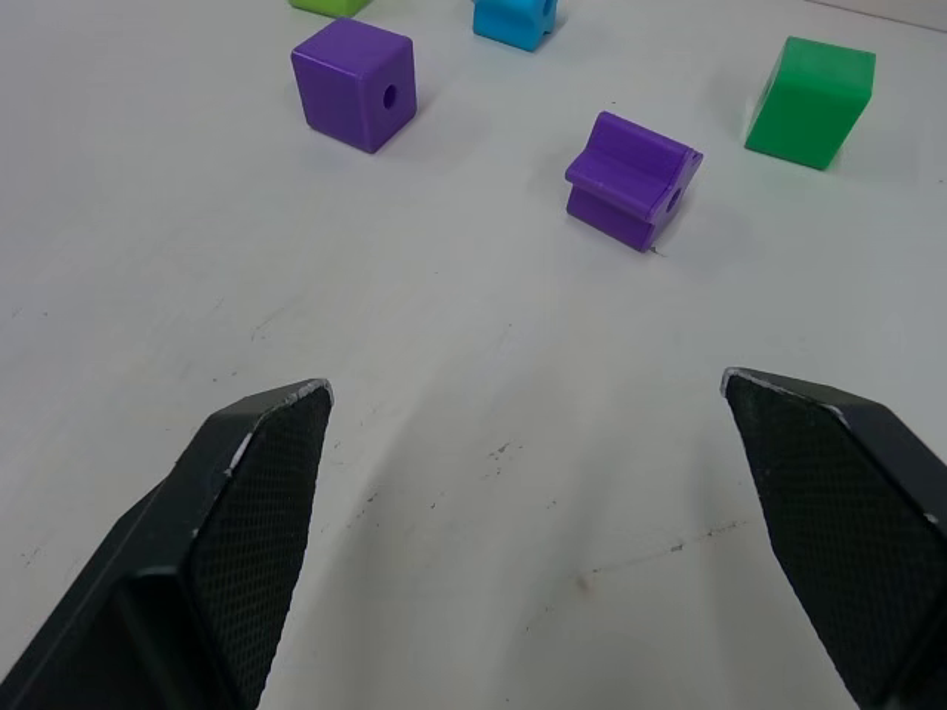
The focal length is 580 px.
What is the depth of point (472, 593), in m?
0.125
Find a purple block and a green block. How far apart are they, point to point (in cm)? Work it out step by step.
Purple block: at (352, 67), depth ≈ 18.6 cm
Green block: at (817, 92), depth ≈ 19.0 cm
Gap in the image plane ≈ 15.3 cm
Depth gap = 19.0 - 18.6 = 0.4 cm
Straight-line distance = √(gap in the image plane² + depth gap²) = √(15.3² + 0.4²) = 15.3 cm
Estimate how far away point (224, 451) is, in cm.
6.7
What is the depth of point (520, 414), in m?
0.150
